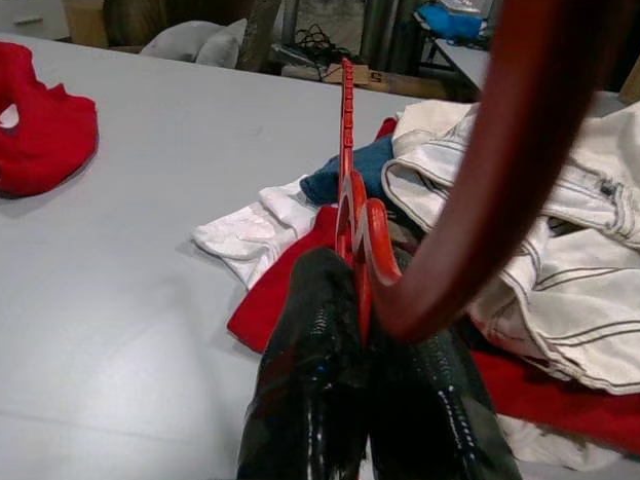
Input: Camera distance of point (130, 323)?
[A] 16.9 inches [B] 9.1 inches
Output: B
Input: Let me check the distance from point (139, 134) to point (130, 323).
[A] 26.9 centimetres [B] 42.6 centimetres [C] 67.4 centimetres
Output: A
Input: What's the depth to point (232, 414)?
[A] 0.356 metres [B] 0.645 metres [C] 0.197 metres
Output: C
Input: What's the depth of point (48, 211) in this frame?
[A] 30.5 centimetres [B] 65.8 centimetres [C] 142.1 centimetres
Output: A
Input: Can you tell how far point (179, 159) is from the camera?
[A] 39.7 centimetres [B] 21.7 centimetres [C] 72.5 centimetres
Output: A
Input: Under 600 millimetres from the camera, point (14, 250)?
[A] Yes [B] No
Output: A
